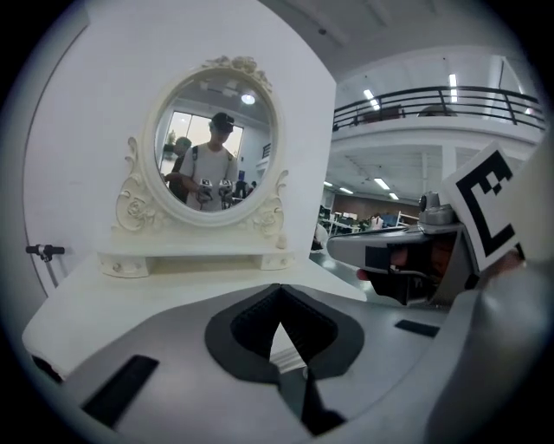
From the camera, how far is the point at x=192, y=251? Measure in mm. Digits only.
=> 342
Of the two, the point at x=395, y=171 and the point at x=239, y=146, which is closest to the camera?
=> point at x=239, y=146
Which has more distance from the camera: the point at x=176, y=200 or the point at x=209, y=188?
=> point at x=209, y=188
